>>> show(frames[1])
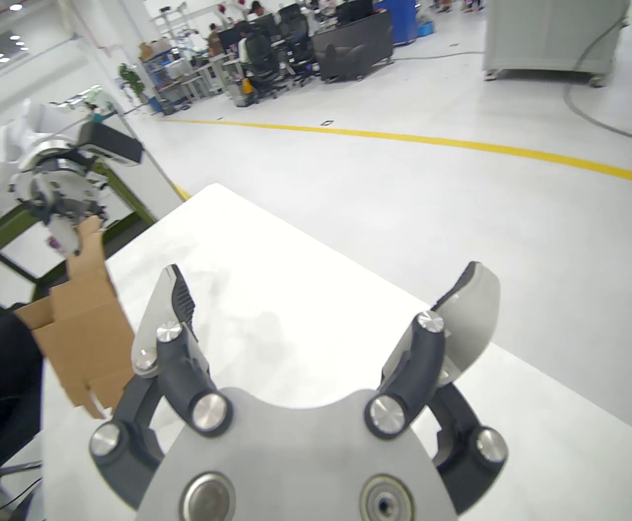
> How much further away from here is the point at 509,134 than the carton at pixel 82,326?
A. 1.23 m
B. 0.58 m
A
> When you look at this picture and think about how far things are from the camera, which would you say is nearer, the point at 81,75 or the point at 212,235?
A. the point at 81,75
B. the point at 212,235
B
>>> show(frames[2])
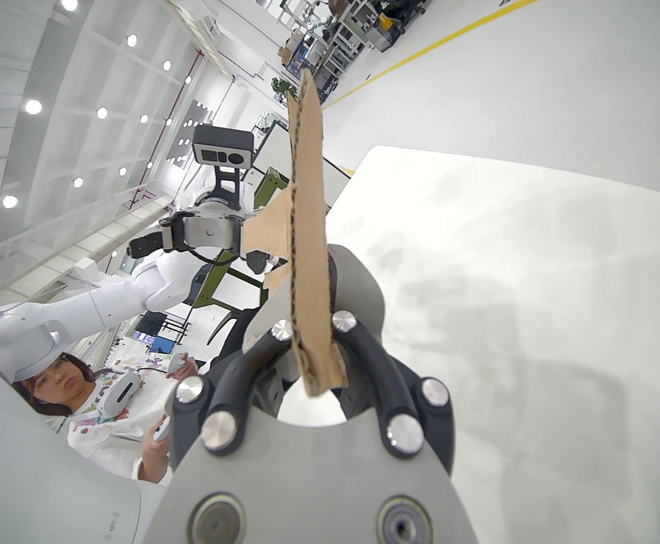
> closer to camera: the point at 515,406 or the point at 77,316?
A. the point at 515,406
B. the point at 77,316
A
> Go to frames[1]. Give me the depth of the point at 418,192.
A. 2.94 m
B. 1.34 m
B
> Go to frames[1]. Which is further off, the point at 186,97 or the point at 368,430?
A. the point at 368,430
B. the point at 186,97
B
